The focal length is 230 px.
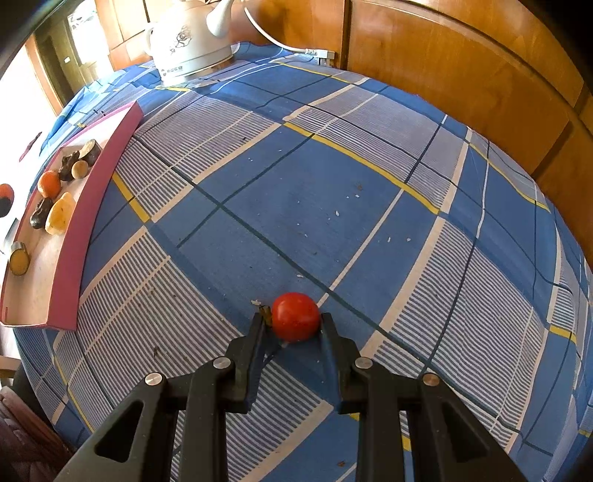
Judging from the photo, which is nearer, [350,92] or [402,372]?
[402,372]

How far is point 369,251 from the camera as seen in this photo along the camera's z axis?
0.143 m

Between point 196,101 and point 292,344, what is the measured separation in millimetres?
300

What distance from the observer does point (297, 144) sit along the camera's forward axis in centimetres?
18.6

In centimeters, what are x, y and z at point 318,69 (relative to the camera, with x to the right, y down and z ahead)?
(4.4, -30.4, 27.1)

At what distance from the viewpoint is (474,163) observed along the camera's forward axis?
0.184 metres

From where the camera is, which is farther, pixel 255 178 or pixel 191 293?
pixel 255 178

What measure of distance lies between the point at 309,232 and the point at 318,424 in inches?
4.62

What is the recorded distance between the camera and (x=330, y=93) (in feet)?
0.760

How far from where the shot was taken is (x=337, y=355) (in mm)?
86

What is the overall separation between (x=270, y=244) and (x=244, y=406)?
10.0 cm

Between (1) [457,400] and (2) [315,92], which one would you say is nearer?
(1) [457,400]

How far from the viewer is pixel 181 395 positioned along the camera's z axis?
6.3cm

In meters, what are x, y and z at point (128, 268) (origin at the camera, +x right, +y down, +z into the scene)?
(-0.119, 0.007, 0.136)

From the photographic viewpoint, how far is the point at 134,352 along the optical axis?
0.111m

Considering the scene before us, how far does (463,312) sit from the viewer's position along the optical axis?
0.399 feet

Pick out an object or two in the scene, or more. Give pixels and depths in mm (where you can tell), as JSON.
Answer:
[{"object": "blue checked cloth", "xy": [334, 193], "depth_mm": 162}, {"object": "small red tomato", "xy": [295, 316], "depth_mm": 109}, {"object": "tray", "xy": [83, 213]}]

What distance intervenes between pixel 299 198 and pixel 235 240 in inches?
2.15
